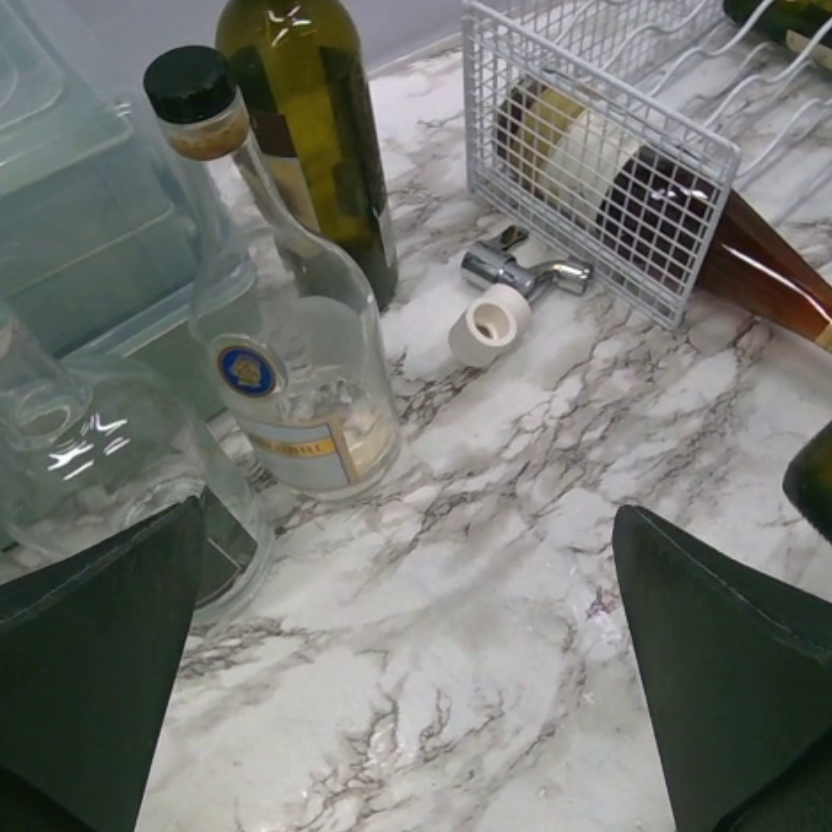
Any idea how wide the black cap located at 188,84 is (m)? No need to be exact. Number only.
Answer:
0.03
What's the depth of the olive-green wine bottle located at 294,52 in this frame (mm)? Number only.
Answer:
332
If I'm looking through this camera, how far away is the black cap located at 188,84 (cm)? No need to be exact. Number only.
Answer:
22
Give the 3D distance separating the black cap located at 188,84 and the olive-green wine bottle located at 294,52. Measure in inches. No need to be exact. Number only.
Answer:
5
